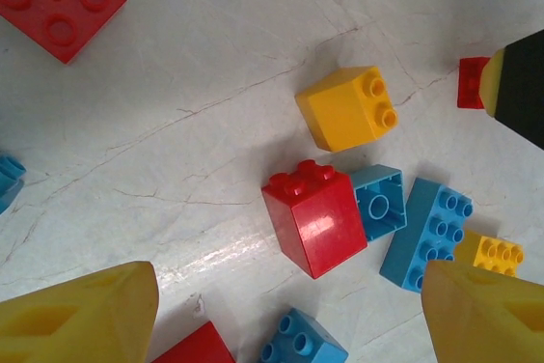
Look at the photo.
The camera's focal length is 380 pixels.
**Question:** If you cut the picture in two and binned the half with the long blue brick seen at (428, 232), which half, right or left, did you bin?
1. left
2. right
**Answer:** 2

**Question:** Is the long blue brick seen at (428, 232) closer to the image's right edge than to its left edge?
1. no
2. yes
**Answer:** 2

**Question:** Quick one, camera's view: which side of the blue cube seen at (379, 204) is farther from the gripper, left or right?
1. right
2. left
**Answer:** 1

